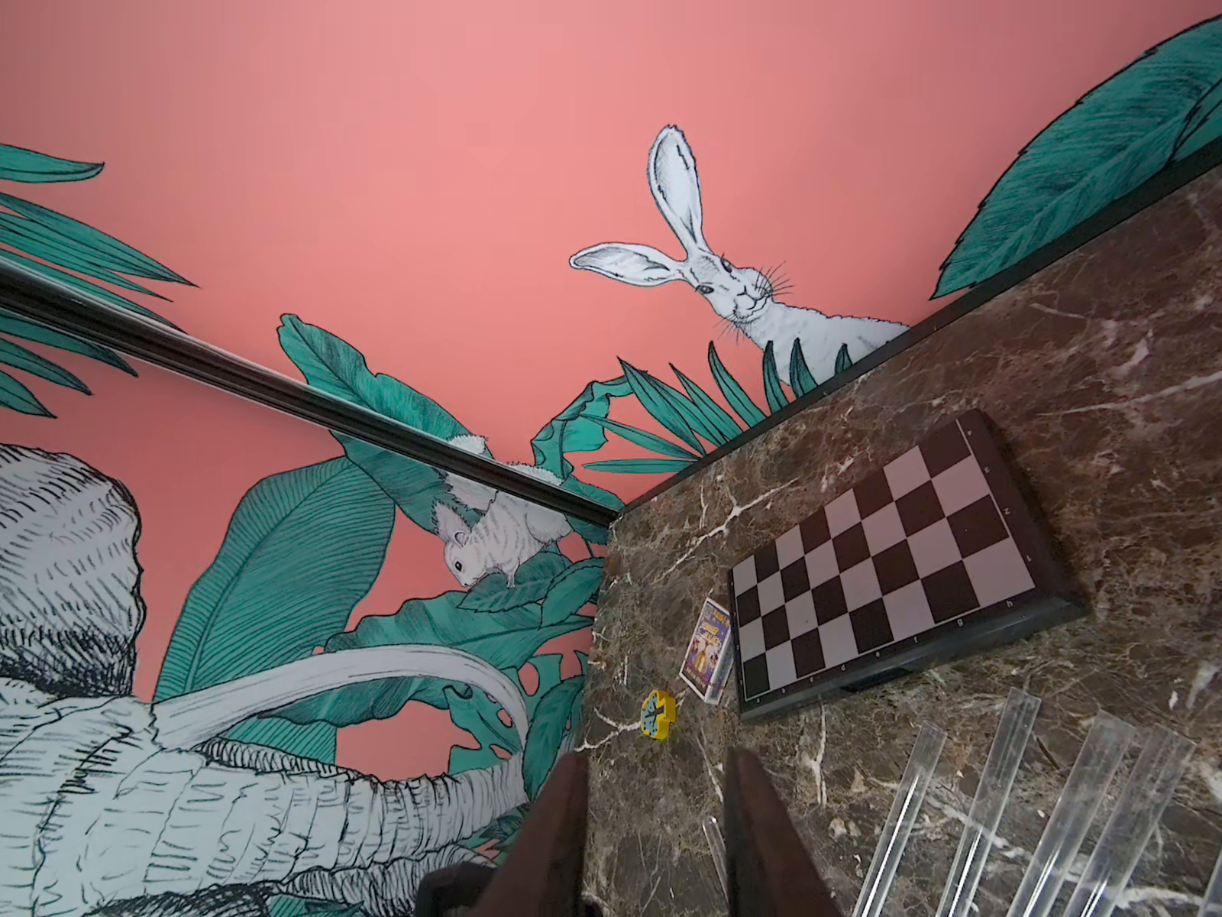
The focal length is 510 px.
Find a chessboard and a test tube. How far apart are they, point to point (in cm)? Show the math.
Chessboard: at (922, 571), depth ≈ 36.6 cm
Test tube: at (917, 775), depth ≈ 34.9 cm
Gap in the image plane ≈ 12.7 cm
Depth gap = 36.6 - 34.9 = 1.7 cm
Distance = sqrt(gap in the image plane^2 + depth gap^2) = sqrt(12.7^2 + 1.7^2) = 12.8 cm
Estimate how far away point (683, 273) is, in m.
0.506
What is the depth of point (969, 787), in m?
0.324
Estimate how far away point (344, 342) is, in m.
0.671
